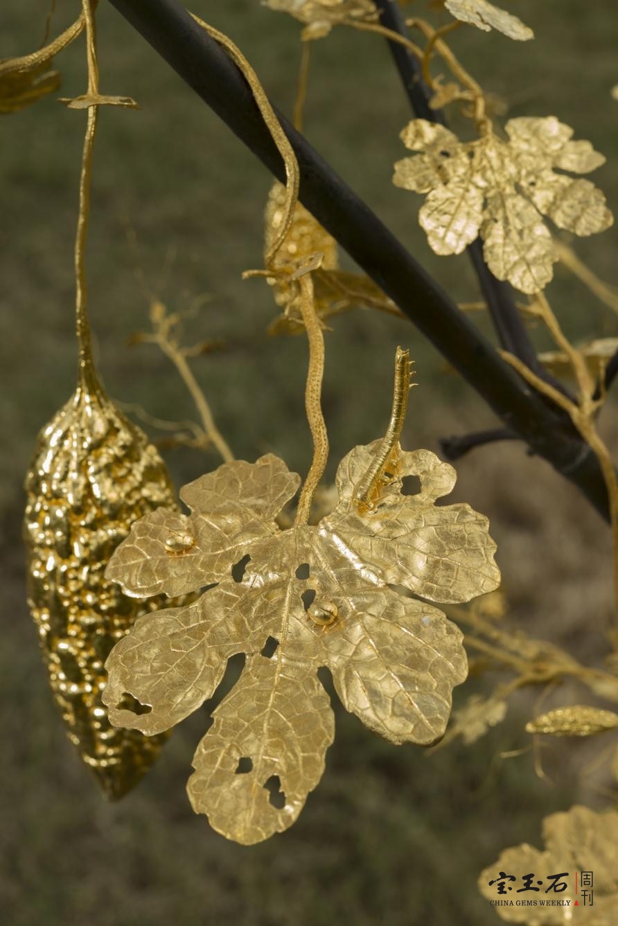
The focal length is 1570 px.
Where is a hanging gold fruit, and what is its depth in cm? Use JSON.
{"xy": [77, 557], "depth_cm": 49.3}
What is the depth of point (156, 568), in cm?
41.7
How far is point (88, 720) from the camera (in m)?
0.51
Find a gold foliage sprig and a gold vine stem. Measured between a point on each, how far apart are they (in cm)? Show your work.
Gold foliage sprig: at (298, 613), depth ≈ 40.1 cm
Gold vine stem: at (313, 401), depth ≈ 40.8 cm
Gap across the image ≈ 5.5 cm
Depth gap = 40.8 - 40.1 = 0.7 cm
Total distance = sqrt(gap across the image^2 + depth gap^2) = sqrt(5.5^2 + 0.7^2) = 5.5 cm
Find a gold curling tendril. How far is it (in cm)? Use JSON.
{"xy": [270, 126], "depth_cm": 42.1}
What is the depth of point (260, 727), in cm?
39.1
